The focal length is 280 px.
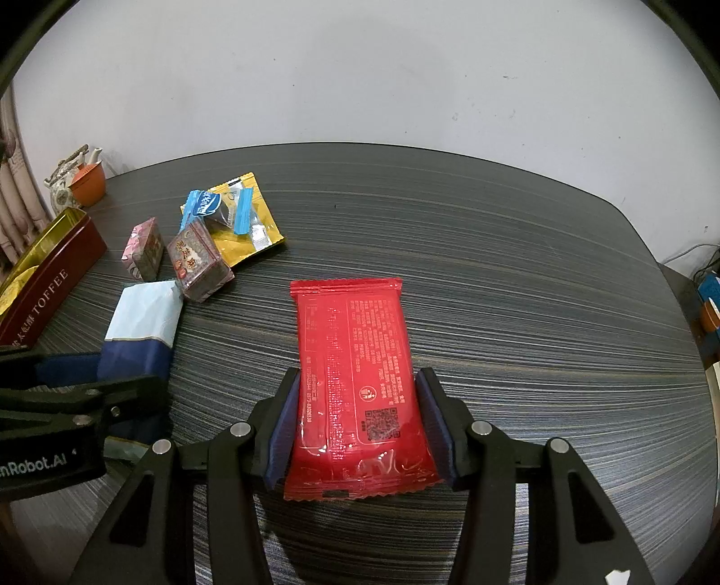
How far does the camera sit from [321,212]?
0.221 meters

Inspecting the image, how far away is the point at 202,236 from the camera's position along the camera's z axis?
0.499 ft

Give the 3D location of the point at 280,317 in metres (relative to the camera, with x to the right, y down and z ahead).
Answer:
(-0.044, 0.007, 0.155)

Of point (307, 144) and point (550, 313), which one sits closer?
point (550, 313)

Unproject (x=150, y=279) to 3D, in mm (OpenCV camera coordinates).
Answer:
(-162, -20, 172)

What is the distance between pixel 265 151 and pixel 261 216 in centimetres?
21.1

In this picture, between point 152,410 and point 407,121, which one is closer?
point 152,410

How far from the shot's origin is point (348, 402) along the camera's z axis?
0.108 metres

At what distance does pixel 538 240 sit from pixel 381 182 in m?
0.159

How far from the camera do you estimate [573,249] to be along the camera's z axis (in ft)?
0.647

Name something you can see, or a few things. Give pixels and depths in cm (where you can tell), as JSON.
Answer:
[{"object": "red packet", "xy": [355, 360], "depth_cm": 12.1}, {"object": "teapot", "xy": [67, 180]}]

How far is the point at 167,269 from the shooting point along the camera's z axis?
0.184 m

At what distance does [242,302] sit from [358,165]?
0.207 metres

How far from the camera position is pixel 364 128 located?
0.318m

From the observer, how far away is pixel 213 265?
14.8 cm

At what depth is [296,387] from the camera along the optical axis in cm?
10.6

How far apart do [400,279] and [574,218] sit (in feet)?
0.826

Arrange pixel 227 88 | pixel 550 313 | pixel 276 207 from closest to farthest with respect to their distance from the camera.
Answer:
pixel 550 313 → pixel 276 207 → pixel 227 88
